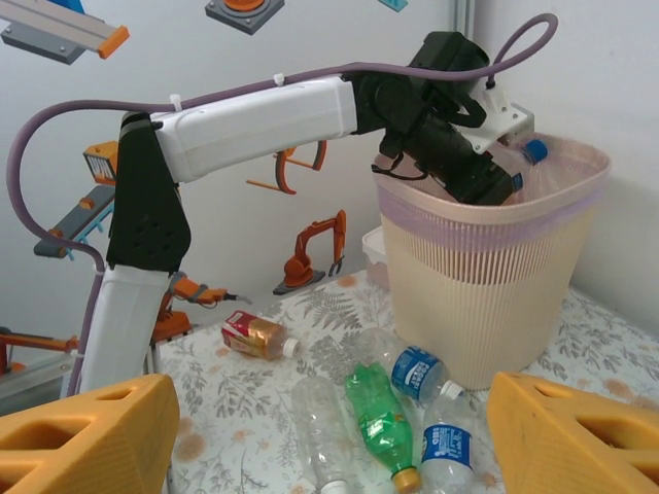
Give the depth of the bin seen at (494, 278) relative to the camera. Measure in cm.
44.3 centimetres.
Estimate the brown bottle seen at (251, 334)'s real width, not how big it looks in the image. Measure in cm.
5.9 centimetres.
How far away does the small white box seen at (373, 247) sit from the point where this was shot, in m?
0.770 metres.
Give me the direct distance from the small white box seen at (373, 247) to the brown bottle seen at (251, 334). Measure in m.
0.277 metres.
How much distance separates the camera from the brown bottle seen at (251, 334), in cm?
65.0 centimetres.
